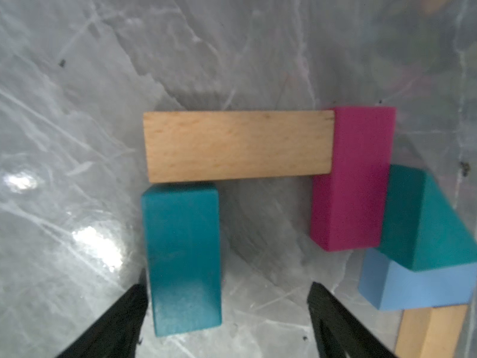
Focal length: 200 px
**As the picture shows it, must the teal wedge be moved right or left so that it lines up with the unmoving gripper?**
left

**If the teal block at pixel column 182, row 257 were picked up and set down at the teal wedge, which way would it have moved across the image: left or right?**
right

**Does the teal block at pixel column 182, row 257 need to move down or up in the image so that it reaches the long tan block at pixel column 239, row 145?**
up

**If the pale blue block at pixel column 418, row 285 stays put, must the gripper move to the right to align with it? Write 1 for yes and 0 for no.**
1

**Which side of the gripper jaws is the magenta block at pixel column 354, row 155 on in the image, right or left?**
right

